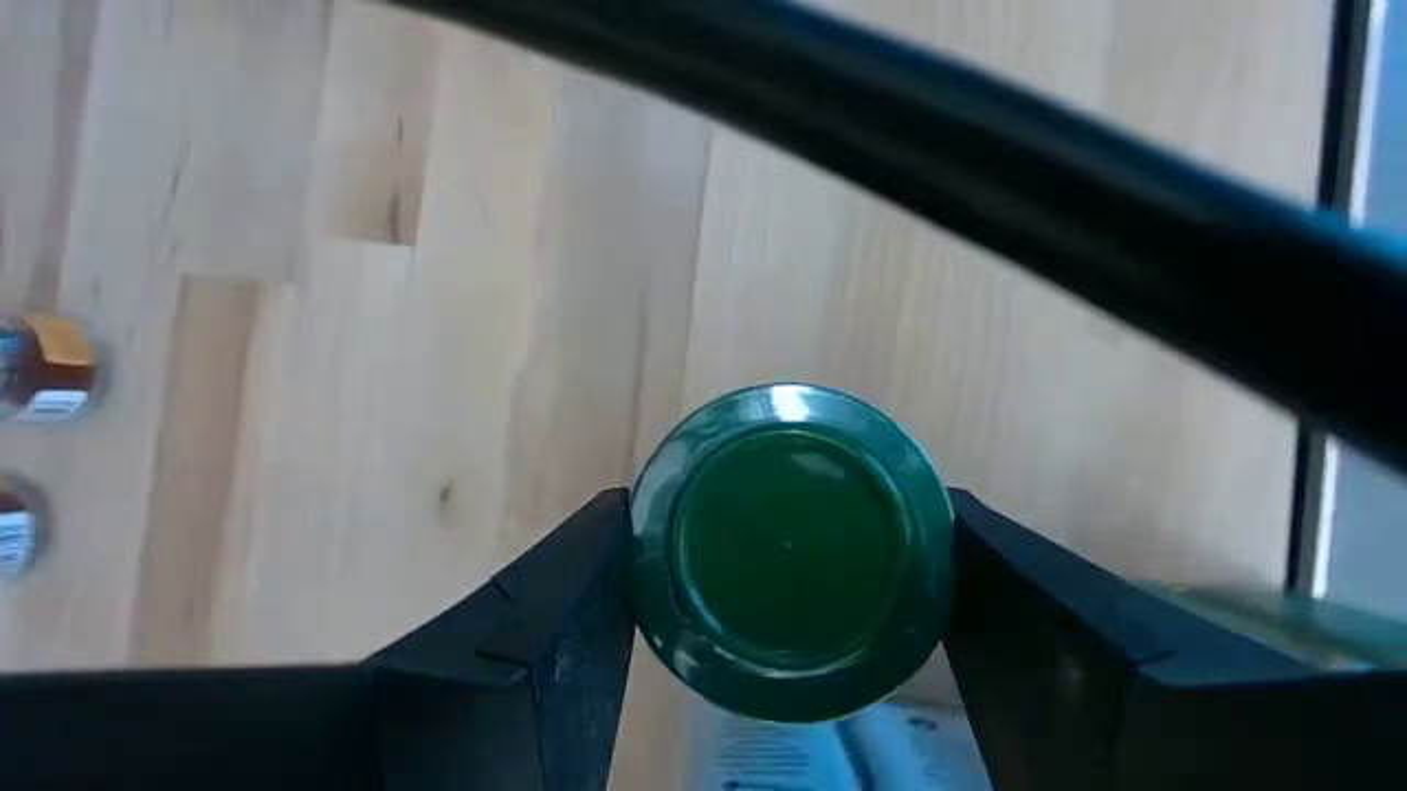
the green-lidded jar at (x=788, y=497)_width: 39 millimetres.
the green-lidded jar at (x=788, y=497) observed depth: 87 millimetres.
